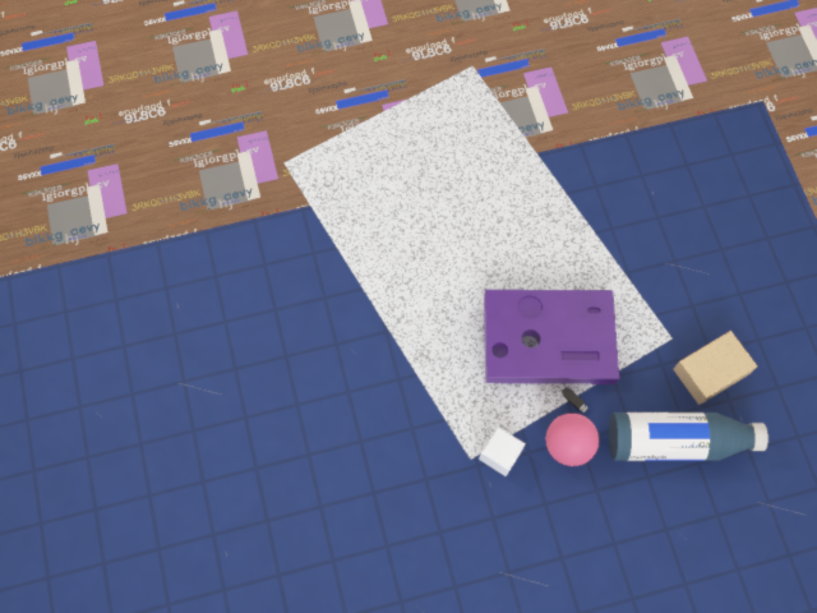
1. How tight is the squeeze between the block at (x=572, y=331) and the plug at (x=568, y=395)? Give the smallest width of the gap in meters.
Around 0.005m.
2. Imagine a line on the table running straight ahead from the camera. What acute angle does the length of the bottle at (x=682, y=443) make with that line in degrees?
Around 89 degrees.
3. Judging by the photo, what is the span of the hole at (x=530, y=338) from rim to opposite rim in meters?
Around 0.022m.
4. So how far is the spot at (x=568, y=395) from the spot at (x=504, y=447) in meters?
Around 0.105m.
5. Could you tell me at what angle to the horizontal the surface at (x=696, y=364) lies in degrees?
Around 0 degrees.
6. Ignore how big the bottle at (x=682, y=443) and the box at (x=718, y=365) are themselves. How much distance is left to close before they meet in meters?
Around 0.017m.
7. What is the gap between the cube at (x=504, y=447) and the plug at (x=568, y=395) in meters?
Around 0.079m.
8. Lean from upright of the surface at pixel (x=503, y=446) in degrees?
Around 90 degrees.
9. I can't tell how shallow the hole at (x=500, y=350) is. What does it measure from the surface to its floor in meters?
Around 0.009m.
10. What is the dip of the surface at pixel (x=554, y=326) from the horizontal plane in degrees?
Around 0 degrees.
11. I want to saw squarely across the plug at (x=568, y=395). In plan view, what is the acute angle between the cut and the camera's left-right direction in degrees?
Around 44 degrees.
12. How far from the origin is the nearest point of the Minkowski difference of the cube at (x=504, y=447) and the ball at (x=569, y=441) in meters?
Around 0.024m.
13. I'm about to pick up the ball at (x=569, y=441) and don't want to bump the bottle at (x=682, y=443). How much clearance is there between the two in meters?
Around 0.017m.
